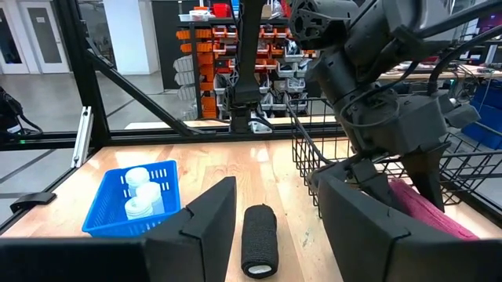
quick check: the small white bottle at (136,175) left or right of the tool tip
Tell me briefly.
Left for the small white bottle at (136,175).
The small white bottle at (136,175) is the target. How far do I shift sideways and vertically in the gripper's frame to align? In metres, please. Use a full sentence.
It's 0.193 metres to the left and 0.134 metres down in the gripper's frame.
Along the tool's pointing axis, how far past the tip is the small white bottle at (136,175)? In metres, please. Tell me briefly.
0.255 metres or so.
